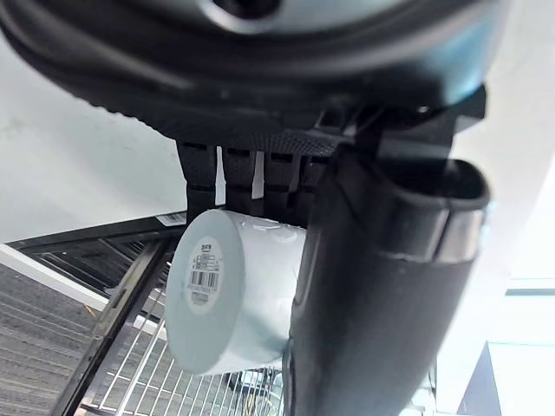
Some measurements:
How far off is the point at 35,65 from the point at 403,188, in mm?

Estimated: 74 millimetres.

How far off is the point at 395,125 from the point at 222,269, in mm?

Estimated: 68 millimetres.

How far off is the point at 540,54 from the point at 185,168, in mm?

Estimated: 159 millimetres.

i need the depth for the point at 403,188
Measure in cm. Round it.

It's about 4 centimetres away.

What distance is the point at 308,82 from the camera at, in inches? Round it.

It's 2 inches away.

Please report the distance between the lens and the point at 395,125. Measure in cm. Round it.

About 5 centimetres.

